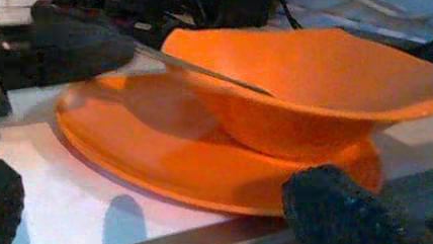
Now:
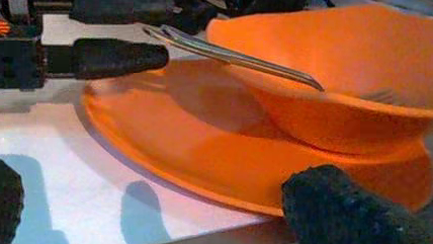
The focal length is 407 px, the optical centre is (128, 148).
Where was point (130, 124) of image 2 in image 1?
[102, 135]
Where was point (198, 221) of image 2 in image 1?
[169, 222]
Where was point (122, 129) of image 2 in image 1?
[96, 140]
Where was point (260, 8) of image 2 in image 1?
[225, 23]
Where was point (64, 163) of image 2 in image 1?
[40, 174]
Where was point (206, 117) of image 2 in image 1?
[175, 127]
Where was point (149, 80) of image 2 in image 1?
[120, 94]
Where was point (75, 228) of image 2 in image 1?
[52, 234]
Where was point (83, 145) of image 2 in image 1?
[58, 157]
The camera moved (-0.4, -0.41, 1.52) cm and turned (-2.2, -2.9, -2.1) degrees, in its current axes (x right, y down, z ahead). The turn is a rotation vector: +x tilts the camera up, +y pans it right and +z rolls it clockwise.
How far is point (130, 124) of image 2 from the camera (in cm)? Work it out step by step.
Same point in image 1: (102, 135)
Lens distortion: small
With the camera's turn undone = (102, 135) rotated by (2.2, 2.9, 2.1) degrees = (123, 119)
Disparity in x = 123 - 130 = -7 px, too small to triangulate
Estimated depth: about 27.5 cm
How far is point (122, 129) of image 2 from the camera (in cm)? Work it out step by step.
Same point in image 1: (96, 140)
Lens distortion: small
With the camera's turn undone = (96, 140) rotated by (2.2, 2.9, 2.1) degrees = (117, 124)
Disparity in x = 117 - 122 = -5 px, too small to triangulate
Estimated depth: about 26.6 cm
